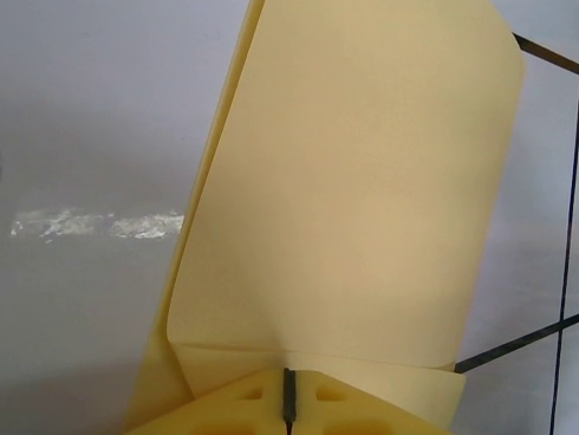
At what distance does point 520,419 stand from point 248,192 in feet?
0.489

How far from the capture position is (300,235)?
0.314ft

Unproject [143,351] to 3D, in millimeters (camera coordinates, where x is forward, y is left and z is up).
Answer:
(76, 24, -22)

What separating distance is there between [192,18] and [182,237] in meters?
0.036

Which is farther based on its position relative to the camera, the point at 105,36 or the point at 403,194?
the point at 403,194

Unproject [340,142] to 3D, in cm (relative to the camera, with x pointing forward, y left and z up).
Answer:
(10.1, -1.1, 1.6)

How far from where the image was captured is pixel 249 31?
8.4 cm

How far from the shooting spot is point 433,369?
130 millimetres

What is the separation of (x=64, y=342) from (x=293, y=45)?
0.066m

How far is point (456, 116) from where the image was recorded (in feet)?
0.420

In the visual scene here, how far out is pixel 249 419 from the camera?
0.072 meters

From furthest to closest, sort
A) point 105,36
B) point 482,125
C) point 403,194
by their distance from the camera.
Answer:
1. point 482,125
2. point 403,194
3. point 105,36

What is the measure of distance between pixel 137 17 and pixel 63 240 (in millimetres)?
36

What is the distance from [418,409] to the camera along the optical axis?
0.127 m

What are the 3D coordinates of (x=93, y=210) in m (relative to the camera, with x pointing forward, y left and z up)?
(0.069, 0.029, 0.001)

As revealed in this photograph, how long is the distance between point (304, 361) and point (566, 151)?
5.48 inches

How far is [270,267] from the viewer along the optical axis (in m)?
0.091

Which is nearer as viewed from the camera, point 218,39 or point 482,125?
point 218,39

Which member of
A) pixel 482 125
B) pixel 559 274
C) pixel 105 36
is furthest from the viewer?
pixel 559 274

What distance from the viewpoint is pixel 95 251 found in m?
0.070

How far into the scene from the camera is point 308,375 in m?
0.087

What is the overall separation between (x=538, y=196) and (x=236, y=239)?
0.125 metres

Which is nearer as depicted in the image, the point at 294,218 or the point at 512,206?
the point at 294,218
